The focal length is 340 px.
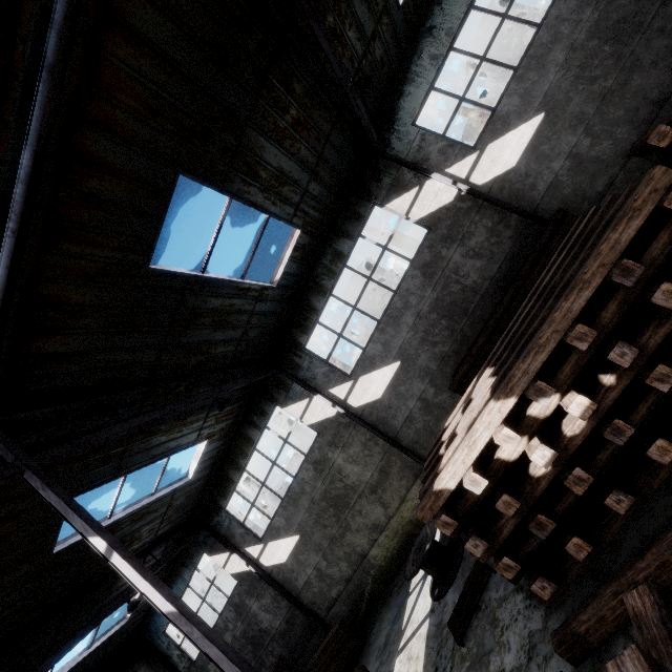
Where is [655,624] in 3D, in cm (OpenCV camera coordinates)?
(190, 171, 199)

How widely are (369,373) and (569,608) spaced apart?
778cm

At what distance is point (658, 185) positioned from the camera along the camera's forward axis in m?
3.70

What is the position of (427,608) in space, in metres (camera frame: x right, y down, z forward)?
(2.21, 6.54, 8.07)

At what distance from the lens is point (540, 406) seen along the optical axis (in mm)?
4418

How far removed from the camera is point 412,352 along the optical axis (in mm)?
10945

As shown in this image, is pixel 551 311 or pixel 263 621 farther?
pixel 263 621

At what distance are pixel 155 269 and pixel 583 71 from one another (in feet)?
38.4

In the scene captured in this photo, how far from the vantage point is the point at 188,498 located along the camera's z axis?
1330 centimetres

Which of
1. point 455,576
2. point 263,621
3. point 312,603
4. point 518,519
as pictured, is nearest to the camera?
point 518,519

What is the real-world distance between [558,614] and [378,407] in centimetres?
737

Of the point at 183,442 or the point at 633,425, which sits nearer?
the point at 633,425

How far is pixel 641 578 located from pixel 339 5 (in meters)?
10.6

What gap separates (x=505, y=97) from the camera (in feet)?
30.8

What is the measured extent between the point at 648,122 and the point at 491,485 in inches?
398

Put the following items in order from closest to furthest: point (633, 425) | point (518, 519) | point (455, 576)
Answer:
point (633, 425)
point (518, 519)
point (455, 576)

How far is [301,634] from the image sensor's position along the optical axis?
44.3ft

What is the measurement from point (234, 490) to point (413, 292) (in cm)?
1077

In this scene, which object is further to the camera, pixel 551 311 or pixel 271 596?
pixel 271 596

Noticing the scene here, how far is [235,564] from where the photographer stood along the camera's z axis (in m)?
14.2

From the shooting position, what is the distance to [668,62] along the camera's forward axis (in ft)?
27.0

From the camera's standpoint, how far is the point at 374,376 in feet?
37.5

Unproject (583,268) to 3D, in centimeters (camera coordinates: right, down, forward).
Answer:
(302, -83, 411)
